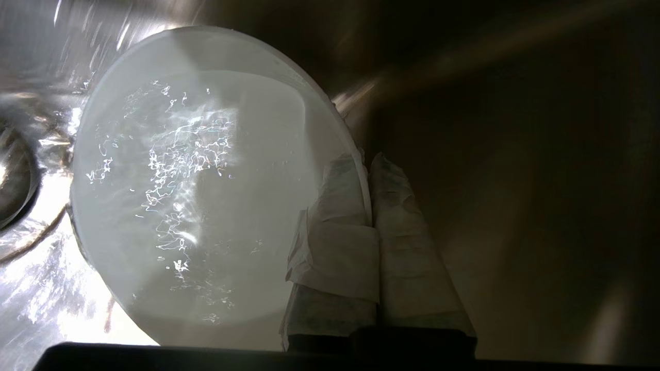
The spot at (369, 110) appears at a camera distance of 24.7 centimeters.
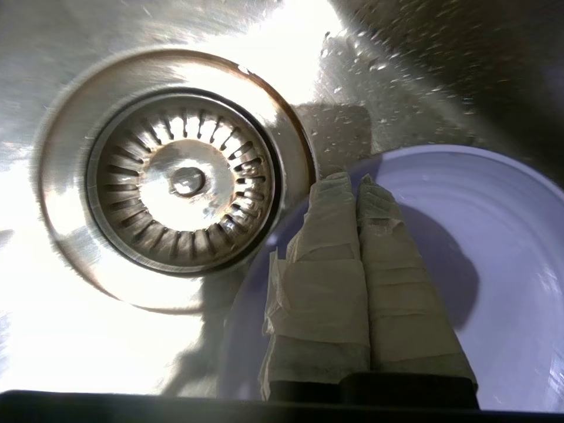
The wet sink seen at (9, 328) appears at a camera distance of 16.7 centimeters.
